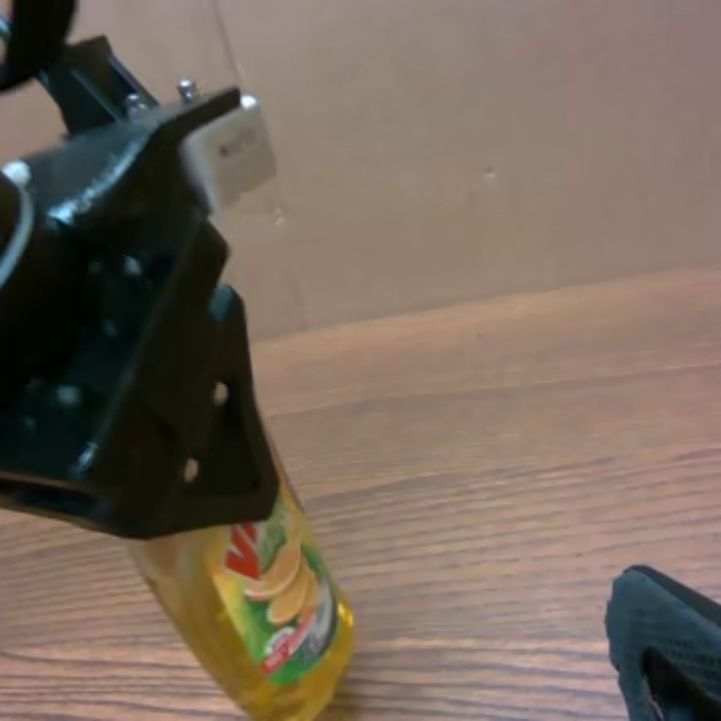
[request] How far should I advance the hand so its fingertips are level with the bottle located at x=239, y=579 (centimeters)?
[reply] 8.1
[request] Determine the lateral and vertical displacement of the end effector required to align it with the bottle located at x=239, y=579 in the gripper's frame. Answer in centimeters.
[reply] left by 1.9; down by 7.3
